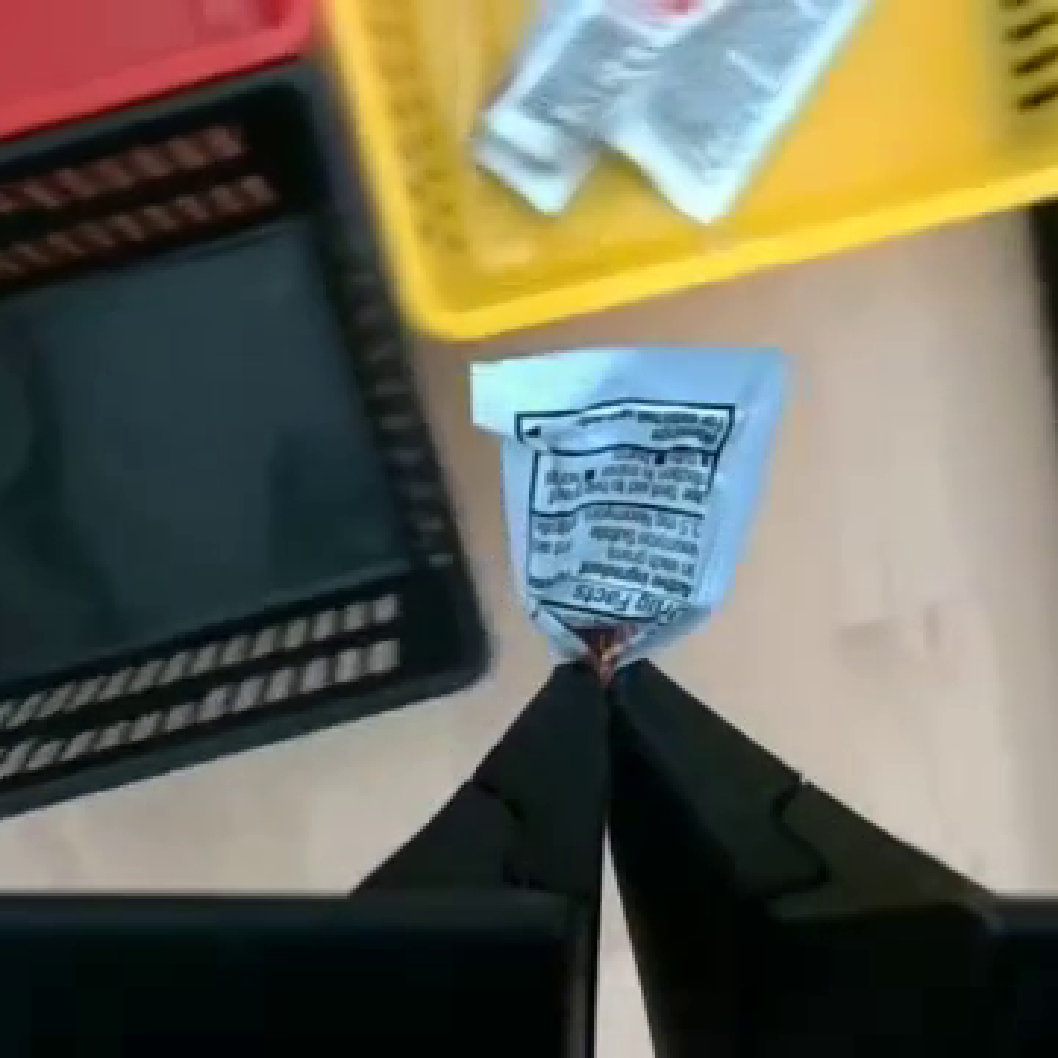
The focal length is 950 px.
Query: Estimate the camera's range to the black tray at x=92, y=739. (in meters)
Result: Approximately 0.183 m.
Query: Estimate the camera's range to the white packet at x=615, y=521. (in meters)
Result: Approximately 0.101 m.
Query: Can you measure the black tray at x=92, y=739 to the white packet at x=615, y=521, in meters?
Result: Approximately 0.129 m.
Query: Measure the width of the white packet at x=615, y=521 from the image. (in meters)
Result: Approximately 0.027 m.
